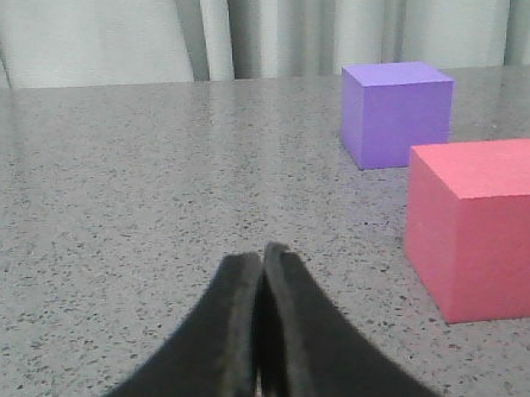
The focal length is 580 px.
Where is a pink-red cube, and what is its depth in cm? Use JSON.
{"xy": [503, 218], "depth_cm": 23.1}
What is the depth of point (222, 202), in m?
0.363
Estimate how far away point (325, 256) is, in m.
0.301
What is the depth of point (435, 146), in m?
0.279
